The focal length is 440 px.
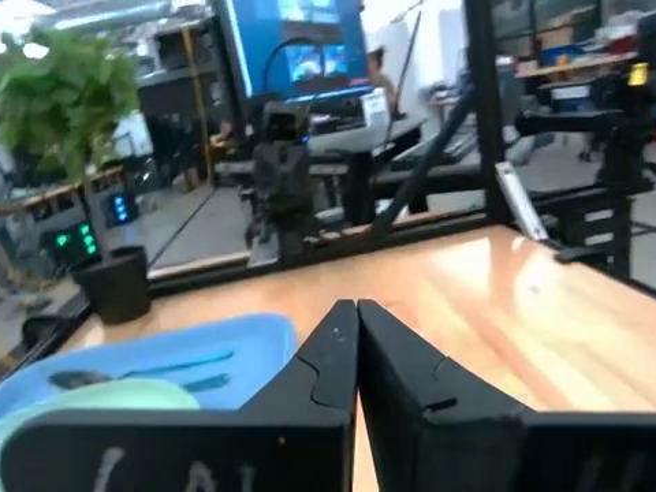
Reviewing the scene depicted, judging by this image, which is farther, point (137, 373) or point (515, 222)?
point (515, 222)

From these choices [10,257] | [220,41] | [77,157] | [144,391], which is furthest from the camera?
[10,257]

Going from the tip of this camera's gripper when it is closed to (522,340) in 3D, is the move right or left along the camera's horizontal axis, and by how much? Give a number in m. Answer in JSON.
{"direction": "right", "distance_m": 0.180}

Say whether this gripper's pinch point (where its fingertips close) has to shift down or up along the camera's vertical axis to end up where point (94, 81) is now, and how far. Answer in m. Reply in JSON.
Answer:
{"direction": "up", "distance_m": 0.235}

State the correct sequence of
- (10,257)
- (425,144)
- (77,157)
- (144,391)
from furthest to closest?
(10,257), (425,144), (77,157), (144,391)

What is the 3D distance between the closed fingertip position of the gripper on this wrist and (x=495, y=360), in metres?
0.34

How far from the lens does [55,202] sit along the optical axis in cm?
431.8

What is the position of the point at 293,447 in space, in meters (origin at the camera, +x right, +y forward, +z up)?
(-0.003, 0.035, -0.016)

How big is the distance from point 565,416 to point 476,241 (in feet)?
2.31

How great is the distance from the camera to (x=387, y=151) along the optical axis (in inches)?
41.04

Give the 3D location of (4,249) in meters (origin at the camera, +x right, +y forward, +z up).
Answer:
(-2.933, 3.875, -0.031)

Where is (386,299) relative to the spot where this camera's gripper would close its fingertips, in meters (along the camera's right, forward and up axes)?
(0.067, 0.460, -0.049)

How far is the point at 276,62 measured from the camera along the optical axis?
109.3cm

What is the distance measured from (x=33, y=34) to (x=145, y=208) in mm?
5291

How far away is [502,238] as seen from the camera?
69.9 cm

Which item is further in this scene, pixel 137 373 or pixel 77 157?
pixel 77 157

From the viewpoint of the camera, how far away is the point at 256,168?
1.890 feet

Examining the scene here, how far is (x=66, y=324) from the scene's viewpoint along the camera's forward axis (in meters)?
0.66

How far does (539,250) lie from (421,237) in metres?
0.20

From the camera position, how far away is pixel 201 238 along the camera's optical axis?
3.85 m

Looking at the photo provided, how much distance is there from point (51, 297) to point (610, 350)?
167.50 inches

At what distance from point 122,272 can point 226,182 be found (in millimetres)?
215

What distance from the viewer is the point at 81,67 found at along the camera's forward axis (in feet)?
1.83

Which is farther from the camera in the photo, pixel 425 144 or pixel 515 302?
pixel 425 144

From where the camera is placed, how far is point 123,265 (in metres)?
0.65

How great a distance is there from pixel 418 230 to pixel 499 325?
0.33m

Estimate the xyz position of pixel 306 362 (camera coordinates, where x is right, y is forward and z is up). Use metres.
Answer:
(-0.004, 0.073, -0.019)
